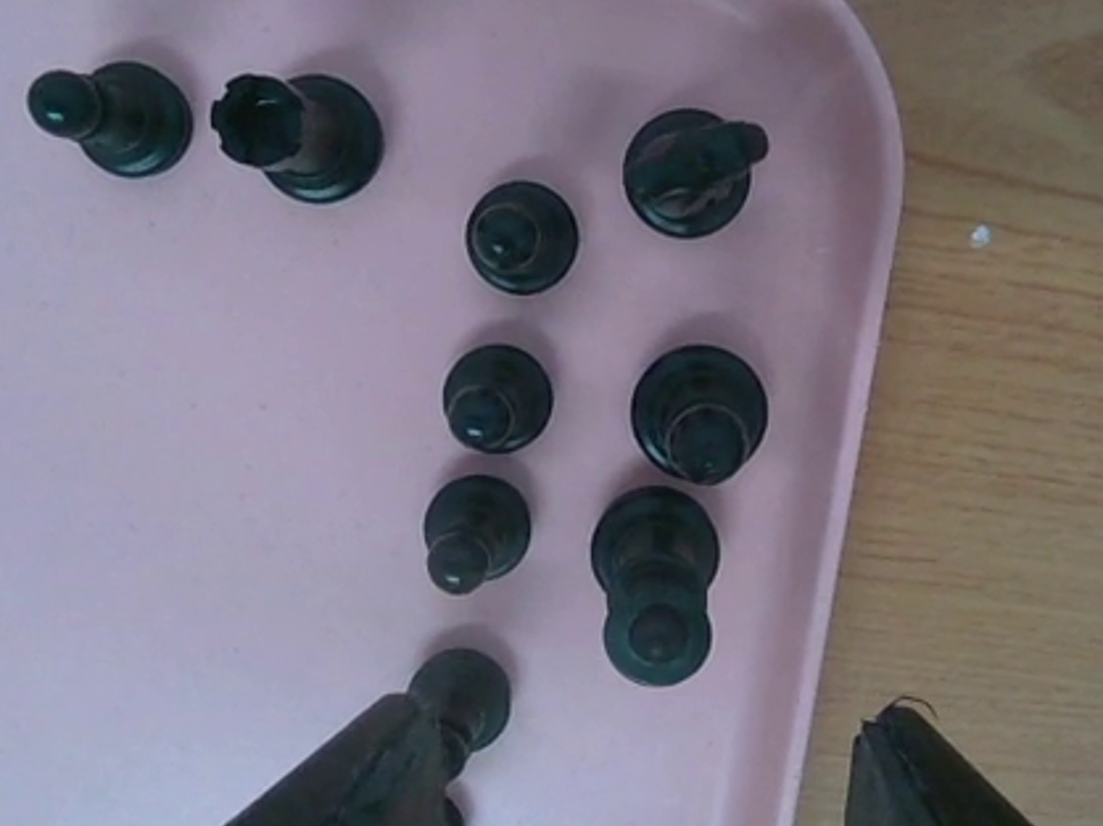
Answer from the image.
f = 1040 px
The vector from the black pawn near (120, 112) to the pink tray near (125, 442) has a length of 5 centimeters.
